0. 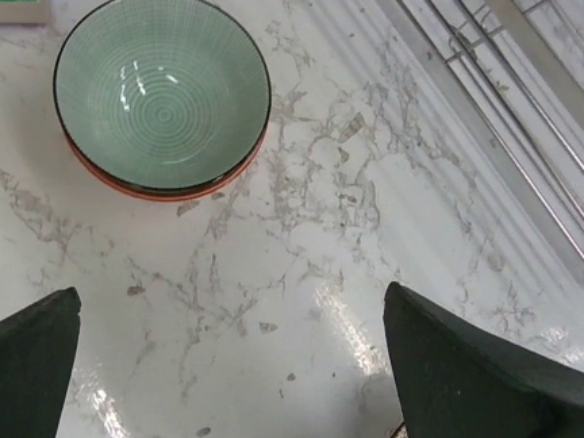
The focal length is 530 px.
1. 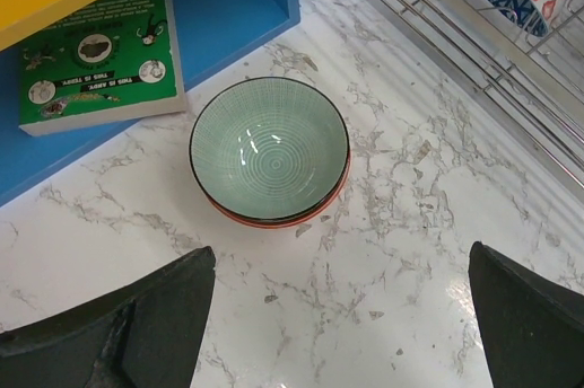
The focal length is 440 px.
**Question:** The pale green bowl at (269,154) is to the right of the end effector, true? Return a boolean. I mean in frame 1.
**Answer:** false

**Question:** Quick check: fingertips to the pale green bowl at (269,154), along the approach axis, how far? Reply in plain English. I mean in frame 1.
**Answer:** 7.1 inches.

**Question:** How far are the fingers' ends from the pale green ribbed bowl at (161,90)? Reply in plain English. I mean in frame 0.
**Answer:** That's about 8.1 inches.

